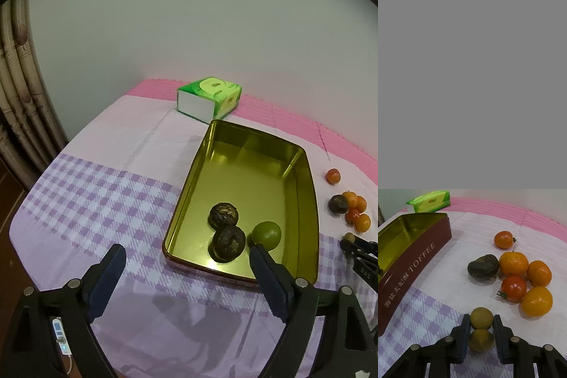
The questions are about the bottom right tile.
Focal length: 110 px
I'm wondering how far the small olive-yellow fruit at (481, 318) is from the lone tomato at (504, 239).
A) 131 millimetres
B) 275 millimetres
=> A
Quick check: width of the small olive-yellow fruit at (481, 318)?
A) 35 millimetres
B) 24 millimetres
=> B
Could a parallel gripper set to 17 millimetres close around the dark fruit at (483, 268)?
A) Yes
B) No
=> B
